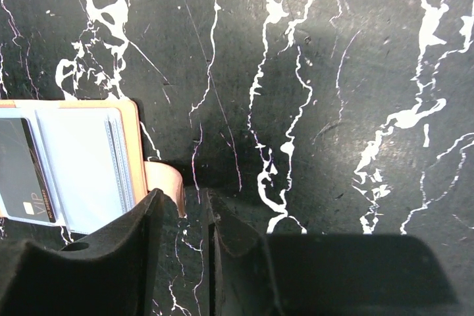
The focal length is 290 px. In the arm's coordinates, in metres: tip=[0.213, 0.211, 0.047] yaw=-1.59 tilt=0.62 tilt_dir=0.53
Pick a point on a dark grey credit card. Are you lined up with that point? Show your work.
Dark grey credit card: at (4, 133)
Going straight down, the gripper lands at: (202, 170)
Error right in the image ≈ -0.149 m
Error up in the image ≈ 0.015 m
Image right, in the arm's axes = (cos(yaw), sin(yaw)) = (cos(-1.59), sin(-1.59)) = (-0.019, -1.000)
Image up, in the arm's axes = (-sin(yaw), cos(yaw)) = (1.000, -0.019)
Move = error right * image right + error up * image up = -0.149 * (-0.019, -1.000) + 0.015 * (1.000, -0.019) = (0.018, 0.149) m
New position = tip + move = (0.213, 0.211) + (0.018, 0.149) = (0.231, 0.360) m
Length of the move = sqrt(0.018^2 + 0.149^2) = 0.150 m
Lined up (within 0.02 m)? 0.150 >= 0.02, so no
